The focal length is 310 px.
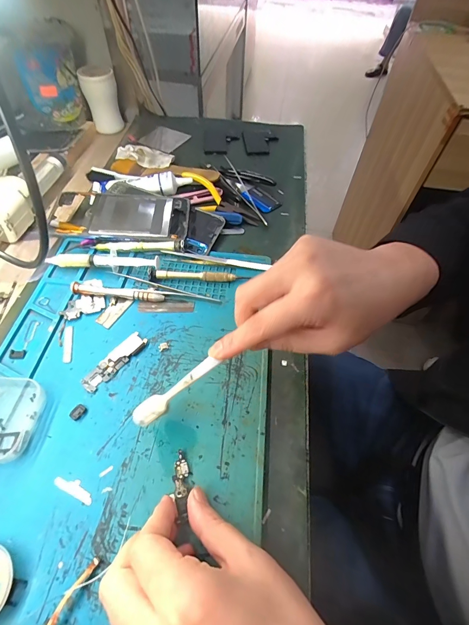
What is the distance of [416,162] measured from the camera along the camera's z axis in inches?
30.81

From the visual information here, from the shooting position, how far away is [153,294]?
12.69 inches

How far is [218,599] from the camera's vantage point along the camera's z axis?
14.5cm

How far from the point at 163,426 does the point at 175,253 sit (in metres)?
0.188

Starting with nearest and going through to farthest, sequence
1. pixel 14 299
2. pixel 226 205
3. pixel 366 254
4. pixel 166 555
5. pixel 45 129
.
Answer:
pixel 166 555, pixel 366 254, pixel 14 299, pixel 226 205, pixel 45 129

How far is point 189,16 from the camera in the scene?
36.84 inches

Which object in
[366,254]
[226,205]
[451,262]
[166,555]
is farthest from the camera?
[226,205]

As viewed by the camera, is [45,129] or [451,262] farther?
[45,129]

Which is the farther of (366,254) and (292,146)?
(292,146)

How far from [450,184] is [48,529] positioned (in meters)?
0.881

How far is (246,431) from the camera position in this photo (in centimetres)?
25.3

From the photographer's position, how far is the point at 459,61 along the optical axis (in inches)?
27.84

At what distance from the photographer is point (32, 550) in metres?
0.205

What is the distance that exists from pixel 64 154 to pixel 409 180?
811mm

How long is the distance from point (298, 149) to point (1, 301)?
1.539 feet

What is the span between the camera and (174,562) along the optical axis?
0.519ft

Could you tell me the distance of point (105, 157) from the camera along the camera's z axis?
48.4cm

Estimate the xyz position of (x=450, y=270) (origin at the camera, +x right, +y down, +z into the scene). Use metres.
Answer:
(0.196, -0.038, 0.281)

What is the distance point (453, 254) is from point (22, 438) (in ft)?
1.287

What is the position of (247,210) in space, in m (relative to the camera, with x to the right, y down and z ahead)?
(0.017, -0.135, 0.410)

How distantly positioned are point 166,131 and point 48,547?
57.9cm

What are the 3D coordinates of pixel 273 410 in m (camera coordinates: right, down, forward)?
(0.034, 0.084, 0.265)

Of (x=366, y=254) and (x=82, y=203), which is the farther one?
(x=82, y=203)
